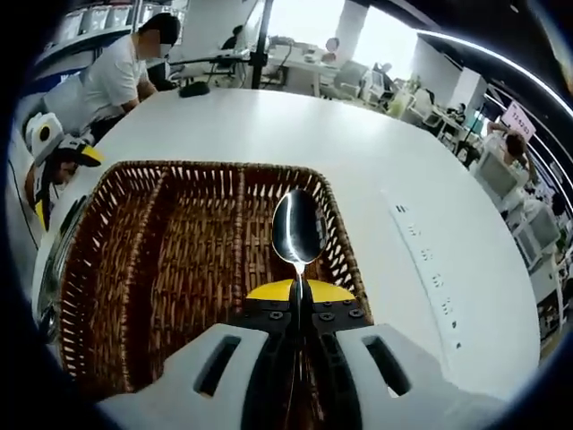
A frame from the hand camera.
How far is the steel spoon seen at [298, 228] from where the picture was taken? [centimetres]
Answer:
about 13.2 cm
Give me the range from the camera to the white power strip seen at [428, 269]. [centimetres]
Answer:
about 19.3 cm
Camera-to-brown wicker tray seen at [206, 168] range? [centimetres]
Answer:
about 17.2 cm
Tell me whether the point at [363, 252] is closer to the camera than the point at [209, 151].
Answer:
yes
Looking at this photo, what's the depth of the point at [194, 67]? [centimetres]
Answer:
about 232.0 cm
